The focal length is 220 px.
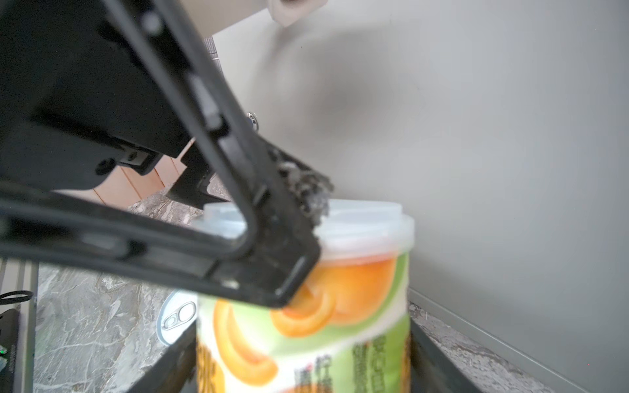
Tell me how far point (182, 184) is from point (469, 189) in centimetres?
19.8

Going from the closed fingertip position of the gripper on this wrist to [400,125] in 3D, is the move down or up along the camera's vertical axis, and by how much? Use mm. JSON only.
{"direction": "up", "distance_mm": 99}

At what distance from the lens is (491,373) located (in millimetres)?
199

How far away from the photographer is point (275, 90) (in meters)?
0.252

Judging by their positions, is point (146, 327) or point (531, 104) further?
point (146, 327)

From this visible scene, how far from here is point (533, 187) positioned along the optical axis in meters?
0.133

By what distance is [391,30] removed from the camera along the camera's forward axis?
146 mm

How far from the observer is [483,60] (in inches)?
4.82

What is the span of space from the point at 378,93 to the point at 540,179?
112 mm

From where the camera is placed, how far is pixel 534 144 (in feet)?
0.407

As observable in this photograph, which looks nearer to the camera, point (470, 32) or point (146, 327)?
point (470, 32)

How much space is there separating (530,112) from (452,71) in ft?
0.149

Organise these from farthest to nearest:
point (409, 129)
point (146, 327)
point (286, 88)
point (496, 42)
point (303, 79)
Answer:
point (146, 327), point (286, 88), point (303, 79), point (409, 129), point (496, 42)

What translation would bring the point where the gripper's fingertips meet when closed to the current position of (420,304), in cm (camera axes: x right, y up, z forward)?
(14.0, -6.9, 15.5)

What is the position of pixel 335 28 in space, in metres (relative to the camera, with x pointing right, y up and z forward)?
(0.029, 0.121, 0.172)

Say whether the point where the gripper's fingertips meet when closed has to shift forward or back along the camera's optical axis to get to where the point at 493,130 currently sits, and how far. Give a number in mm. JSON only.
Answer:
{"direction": "forward", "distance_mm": 39}

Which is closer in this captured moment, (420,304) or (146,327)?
(420,304)

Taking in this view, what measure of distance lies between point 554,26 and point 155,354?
1.350 ft

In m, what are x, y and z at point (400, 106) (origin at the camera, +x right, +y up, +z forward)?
(0.077, 0.061, 0.165)

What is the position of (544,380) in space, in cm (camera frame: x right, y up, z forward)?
(20.9, -14.9, 18.6)

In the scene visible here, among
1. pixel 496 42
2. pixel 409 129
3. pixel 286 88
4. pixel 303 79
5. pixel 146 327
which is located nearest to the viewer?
pixel 496 42

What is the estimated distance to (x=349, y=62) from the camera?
0.177 metres

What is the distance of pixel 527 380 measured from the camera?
7.54 inches

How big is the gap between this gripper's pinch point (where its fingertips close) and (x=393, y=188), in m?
0.151

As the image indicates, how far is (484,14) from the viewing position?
11.4 centimetres

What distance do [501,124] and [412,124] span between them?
0.165ft

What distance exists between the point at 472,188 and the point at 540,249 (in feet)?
0.178
